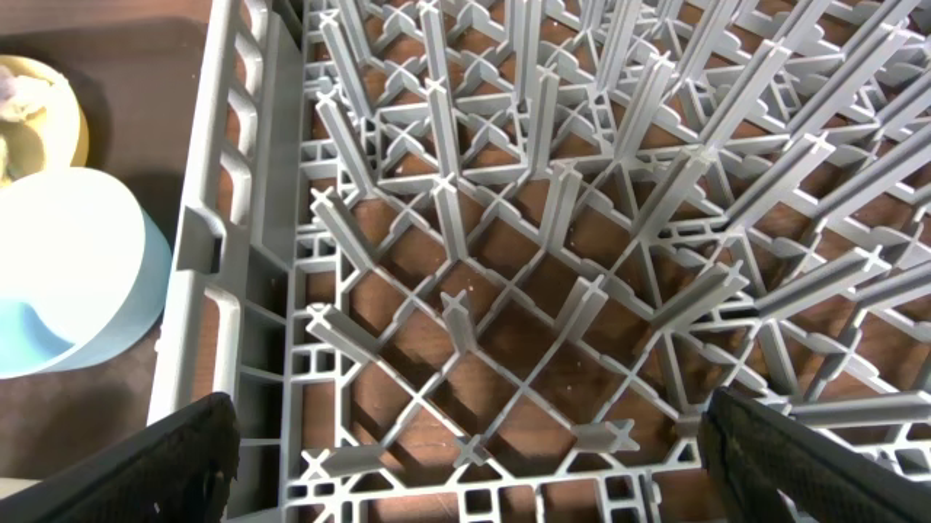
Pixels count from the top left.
**Question:** From the tips of the fingers, how far forward along the approach axis is the yellow plate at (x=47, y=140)? Tell me briefly.
**Answer:** Still 0.26 m.

**Question:** In the robot's wrist image, does the tool tip move up or down to aim at the yellow plate? Answer in a sentence.
**Answer:** Go up.

**Question:** how far sideways is the yellow plate from the tool tip
Tell me briefly.
**Answer:** 0.30 m left, more or less.

